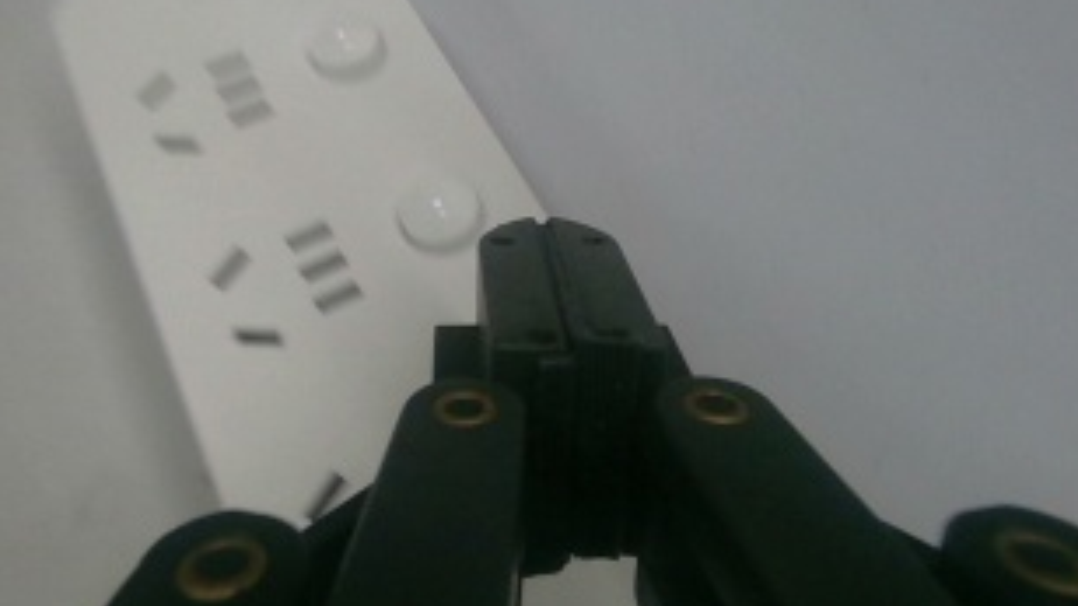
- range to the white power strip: 0.138 m
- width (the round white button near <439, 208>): 0.015 m
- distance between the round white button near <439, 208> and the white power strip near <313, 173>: 0.024 m
